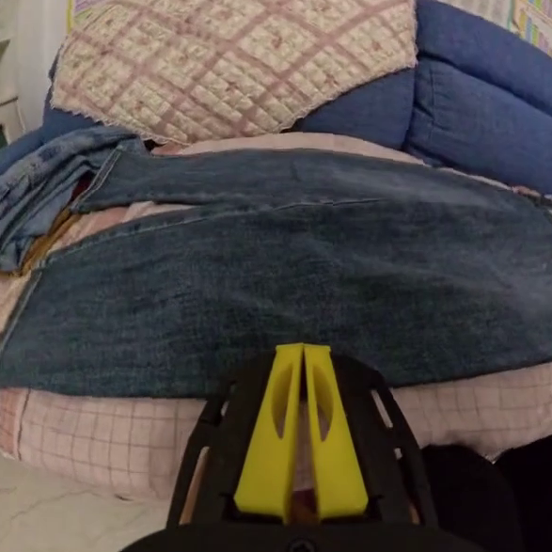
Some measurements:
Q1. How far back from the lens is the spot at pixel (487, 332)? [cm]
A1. 21.5 centimetres

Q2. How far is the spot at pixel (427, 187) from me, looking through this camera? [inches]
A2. 19.2 inches

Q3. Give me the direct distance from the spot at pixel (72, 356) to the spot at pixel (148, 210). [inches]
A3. 11.0 inches

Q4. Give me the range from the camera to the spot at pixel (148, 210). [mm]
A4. 426 millimetres

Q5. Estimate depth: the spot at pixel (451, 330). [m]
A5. 0.217 metres

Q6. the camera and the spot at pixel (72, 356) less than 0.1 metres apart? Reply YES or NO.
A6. NO

